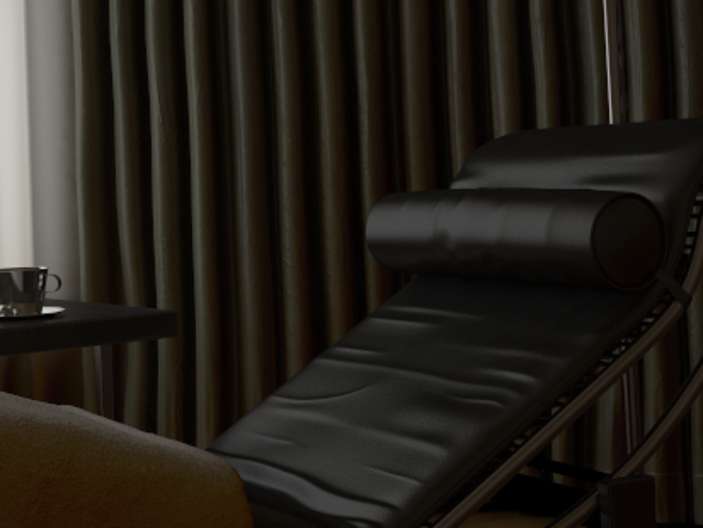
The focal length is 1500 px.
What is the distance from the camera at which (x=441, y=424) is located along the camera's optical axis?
199cm

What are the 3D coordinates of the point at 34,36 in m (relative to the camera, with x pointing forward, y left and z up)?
(3.43, 0.74, 0.53)

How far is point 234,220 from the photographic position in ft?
11.1

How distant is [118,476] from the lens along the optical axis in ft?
5.32

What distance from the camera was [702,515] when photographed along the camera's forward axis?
10.1 ft

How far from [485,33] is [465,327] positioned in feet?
4.07

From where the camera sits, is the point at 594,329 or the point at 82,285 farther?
the point at 82,285

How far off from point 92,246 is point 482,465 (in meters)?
1.73

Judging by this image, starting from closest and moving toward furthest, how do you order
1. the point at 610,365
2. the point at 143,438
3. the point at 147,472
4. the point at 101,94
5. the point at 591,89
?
the point at 147,472 < the point at 143,438 < the point at 610,365 < the point at 591,89 < the point at 101,94

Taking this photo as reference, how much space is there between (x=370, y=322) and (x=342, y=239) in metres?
0.90

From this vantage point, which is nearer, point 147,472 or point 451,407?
point 147,472

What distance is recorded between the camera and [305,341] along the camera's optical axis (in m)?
3.30

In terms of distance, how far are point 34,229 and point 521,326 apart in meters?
1.64

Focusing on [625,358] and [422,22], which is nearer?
[625,358]

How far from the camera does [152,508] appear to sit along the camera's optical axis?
164cm

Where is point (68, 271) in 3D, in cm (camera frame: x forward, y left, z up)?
(353, 67, -2)

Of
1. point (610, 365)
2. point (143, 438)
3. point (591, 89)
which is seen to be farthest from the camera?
point (591, 89)

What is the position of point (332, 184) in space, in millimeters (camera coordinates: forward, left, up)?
(3282, 41, 173)

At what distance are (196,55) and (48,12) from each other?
427 mm

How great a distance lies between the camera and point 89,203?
342cm

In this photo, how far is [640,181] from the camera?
2.12 m

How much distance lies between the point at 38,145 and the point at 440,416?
5.67ft

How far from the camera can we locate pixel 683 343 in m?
3.16
